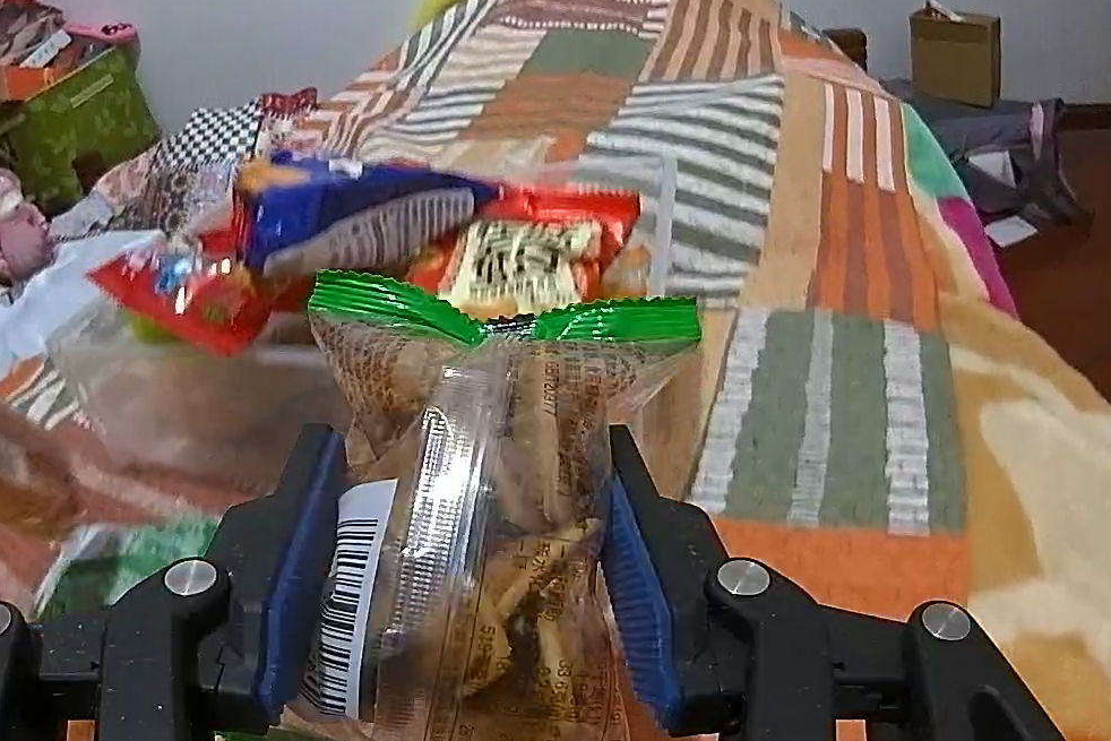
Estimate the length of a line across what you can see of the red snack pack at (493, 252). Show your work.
True span: about 7.5 cm
Edges: (420, 252), (619, 252)
Apparent span = 619 - 420 = 199 px
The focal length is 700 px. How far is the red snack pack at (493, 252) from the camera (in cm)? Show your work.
Depth = focal length * true span / apparent span = 700 * 7.5 / 199 = 26.4 cm
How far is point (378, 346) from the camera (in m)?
0.13
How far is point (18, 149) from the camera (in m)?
1.45
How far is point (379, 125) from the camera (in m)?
0.58
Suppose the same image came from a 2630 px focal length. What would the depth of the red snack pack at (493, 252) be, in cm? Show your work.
Depth = focal length * true span / apparent span = 2630 * 7.5 / 199 = 99.1 cm
